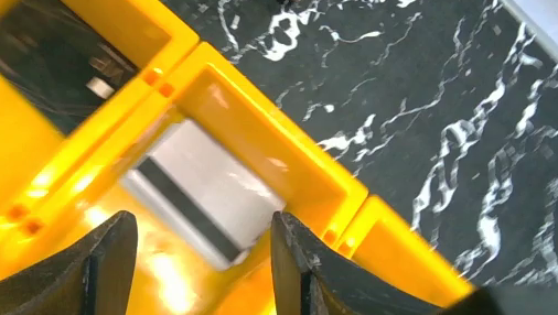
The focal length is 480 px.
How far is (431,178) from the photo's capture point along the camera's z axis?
0.37 metres

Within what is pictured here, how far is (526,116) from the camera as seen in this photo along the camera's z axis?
1.372 ft

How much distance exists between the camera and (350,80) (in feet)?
1.19

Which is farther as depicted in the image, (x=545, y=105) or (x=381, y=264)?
(x=545, y=105)

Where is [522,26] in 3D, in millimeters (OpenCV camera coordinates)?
(207, -112, 437)

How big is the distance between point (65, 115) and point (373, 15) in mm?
241

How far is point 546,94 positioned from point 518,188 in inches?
3.61

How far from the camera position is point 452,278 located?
26.7cm

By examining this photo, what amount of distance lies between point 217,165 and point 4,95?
13.6 centimetres

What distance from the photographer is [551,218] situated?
407 millimetres

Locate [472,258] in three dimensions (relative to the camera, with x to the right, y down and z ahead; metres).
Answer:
(0.143, 0.075, 0.372)

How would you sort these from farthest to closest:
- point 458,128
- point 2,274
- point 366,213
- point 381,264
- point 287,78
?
point 458,128 > point 287,78 > point 381,264 > point 366,213 > point 2,274

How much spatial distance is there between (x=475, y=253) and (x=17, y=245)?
12.47 inches

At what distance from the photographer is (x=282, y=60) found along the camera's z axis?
0.34 metres

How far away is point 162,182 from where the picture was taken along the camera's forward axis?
292mm

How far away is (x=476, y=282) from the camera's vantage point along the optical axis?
0.37 m

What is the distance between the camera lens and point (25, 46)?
0.28 m

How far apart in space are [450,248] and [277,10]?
8.51 inches

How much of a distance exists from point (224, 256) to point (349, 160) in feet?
0.38

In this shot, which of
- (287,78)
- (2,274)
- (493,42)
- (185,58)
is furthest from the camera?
(493,42)

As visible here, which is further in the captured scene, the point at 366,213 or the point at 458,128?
the point at 458,128

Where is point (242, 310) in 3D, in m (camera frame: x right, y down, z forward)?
(-0.021, 0.083, 0.258)

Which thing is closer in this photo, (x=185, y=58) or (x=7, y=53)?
(x=185, y=58)
